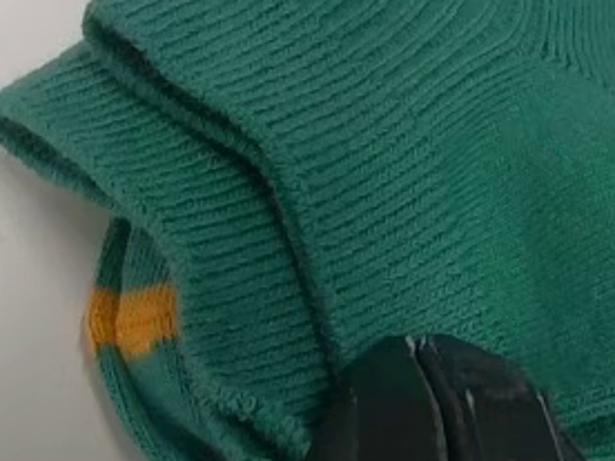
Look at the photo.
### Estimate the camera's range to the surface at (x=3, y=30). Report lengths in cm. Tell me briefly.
The range from the camera to the surface at (x=3, y=30) is 12.7 cm.

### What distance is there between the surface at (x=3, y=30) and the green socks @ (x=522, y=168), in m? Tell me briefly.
The green socks @ (x=522, y=168) lies at a distance from the surface at (x=3, y=30) of about 0.075 m.

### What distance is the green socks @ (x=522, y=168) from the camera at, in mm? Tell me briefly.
The z-distance from the camera to the green socks @ (x=522, y=168) is 108 mm.

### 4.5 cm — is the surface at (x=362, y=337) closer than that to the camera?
no

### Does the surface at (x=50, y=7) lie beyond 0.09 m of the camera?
yes

